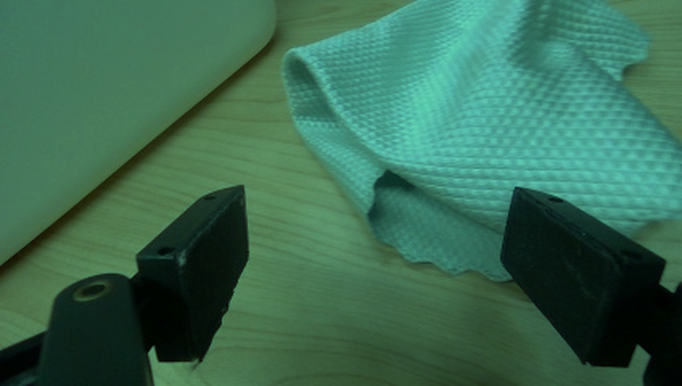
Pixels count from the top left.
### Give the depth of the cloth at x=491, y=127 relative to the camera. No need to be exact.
114mm

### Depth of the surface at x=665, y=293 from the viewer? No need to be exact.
61mm

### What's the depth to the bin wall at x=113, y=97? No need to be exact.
165mm

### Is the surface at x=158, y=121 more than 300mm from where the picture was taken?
No

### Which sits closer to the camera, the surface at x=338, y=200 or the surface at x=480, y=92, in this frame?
The surface at x=480, y=92

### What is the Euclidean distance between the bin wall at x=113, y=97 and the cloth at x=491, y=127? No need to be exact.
167mm

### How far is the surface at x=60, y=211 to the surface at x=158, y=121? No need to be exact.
64mm

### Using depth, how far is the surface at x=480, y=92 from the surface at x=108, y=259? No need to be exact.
170mm

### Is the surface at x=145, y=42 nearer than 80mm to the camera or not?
No

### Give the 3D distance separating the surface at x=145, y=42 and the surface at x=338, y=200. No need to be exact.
121mm

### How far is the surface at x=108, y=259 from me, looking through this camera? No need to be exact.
156mm

